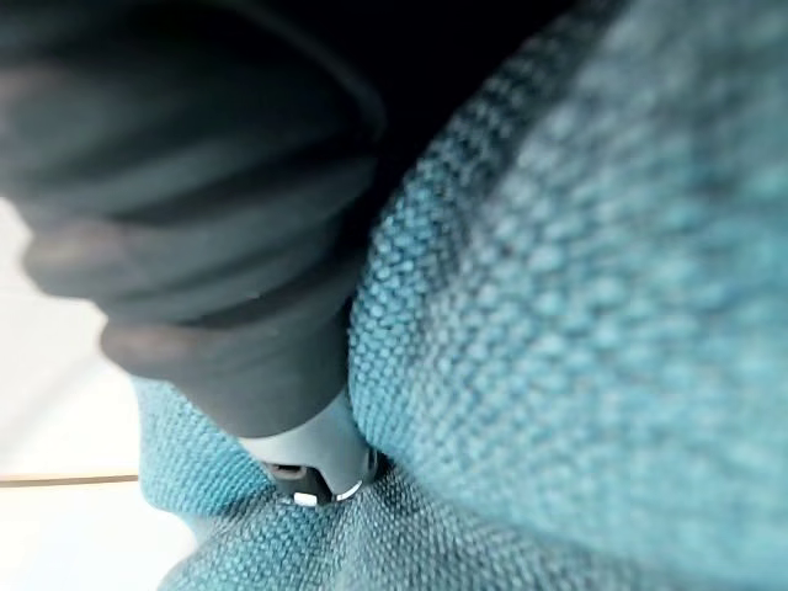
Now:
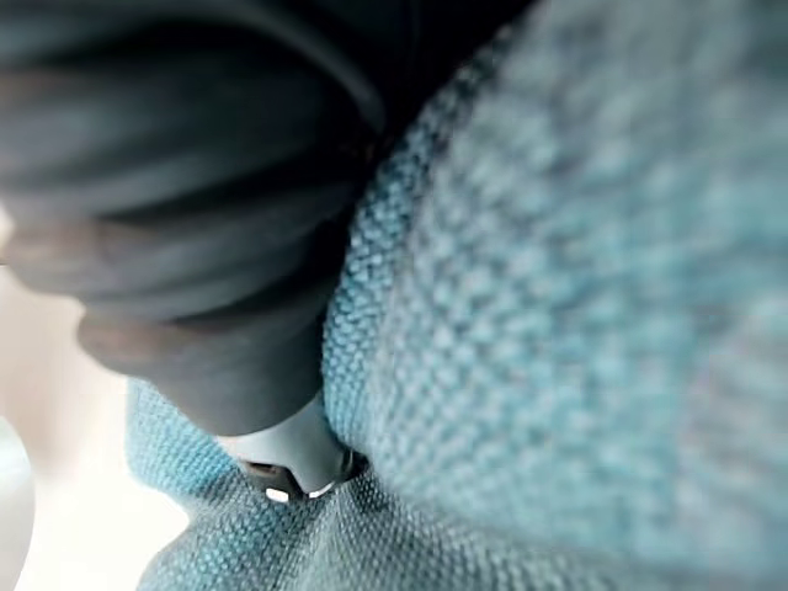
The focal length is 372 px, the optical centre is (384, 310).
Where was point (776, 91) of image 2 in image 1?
out of view
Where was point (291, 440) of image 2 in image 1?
moved
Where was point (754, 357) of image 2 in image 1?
out of view
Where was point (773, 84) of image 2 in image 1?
out of view
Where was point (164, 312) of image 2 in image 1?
moved
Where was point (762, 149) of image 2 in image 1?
out of view
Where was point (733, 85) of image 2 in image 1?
out of view
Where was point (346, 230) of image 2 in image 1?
moved
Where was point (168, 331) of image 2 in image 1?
moved
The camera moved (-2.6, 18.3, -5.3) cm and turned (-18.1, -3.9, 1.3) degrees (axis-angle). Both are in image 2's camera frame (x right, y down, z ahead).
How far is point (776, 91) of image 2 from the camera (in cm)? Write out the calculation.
Same point in image 1: out of view, so can't triangulate
Depth by eye ≈ 3.6 cm
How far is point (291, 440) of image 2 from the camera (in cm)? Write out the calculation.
Same point in image 1: it moved, so can't triangulate
Depth by eye ≈ 7.7 cm
